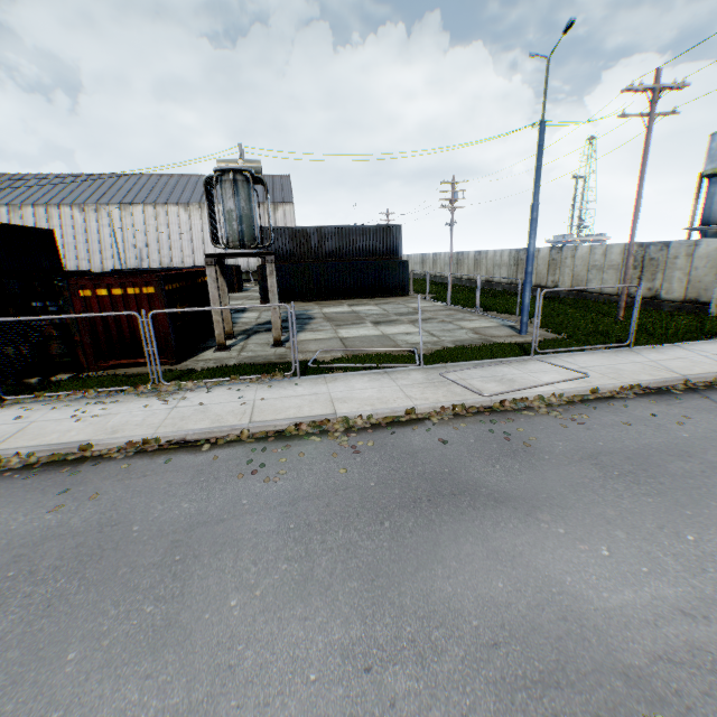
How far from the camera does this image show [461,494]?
5.45m

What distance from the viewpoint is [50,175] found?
5462 centimetres

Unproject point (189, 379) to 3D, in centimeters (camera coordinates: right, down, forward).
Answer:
(-499, 61, 1060)

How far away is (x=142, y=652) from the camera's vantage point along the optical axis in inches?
133

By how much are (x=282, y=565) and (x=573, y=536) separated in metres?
3.67

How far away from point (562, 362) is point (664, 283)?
40.4 feet

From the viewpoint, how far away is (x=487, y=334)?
15234mm

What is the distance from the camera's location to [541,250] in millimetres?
26797

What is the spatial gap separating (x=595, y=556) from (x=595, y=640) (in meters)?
1.14

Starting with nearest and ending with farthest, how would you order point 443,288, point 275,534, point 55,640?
point 55,640 < point 275,534 < point 443,288

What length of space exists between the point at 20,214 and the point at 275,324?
54419 mm

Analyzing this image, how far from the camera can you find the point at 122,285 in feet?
36.9

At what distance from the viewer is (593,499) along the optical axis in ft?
17.3

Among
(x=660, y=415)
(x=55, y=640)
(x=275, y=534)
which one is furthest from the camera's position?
(x=660, y=415)

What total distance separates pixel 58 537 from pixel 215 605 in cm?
276

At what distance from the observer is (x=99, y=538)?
190 inches

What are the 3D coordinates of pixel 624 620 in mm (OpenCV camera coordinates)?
(2619, 2575, 3529)

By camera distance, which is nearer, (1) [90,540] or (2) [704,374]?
(1) [90,540]

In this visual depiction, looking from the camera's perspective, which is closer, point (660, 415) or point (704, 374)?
point (660, 415)

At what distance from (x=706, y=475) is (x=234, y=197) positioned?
46.0 feet

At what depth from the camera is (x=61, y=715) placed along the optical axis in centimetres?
293

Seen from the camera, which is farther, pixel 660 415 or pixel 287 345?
pixel 287 345

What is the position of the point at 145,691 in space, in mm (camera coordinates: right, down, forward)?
(-1829, 2856, 3072)
